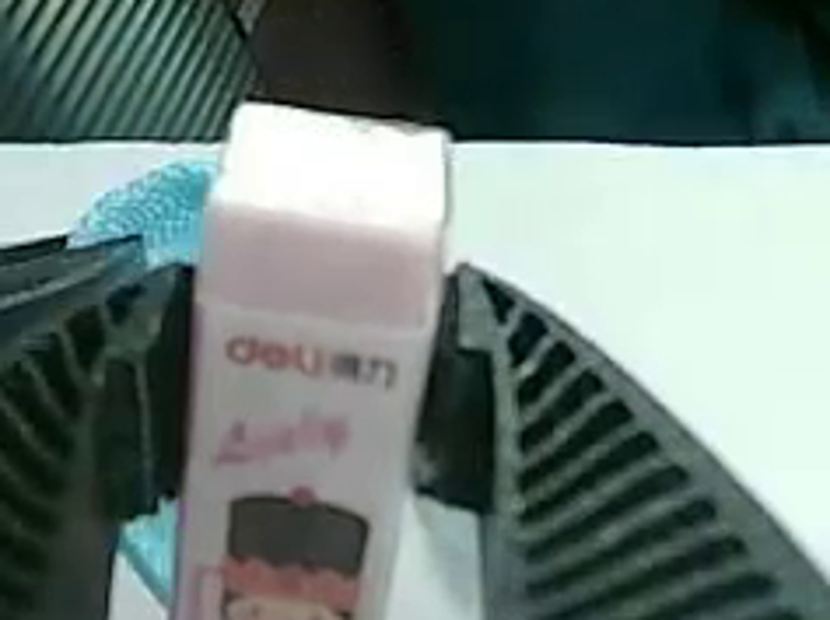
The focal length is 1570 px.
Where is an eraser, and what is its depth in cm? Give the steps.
Position in the image: (323, 211)
Endpoints: (191, 464), (402, 494)
Apparent span = sqrt((402 - 191)^2 + (494 - 464)^2) = 213 px
Actual span ≈ 1.8 cm
Distance = focal length * actual span / apparent span = 1570 * 1.8 / 213 = 13.3 cm
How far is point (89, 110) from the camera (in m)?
1.103
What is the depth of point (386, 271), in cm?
12.4
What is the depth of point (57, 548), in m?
0.100
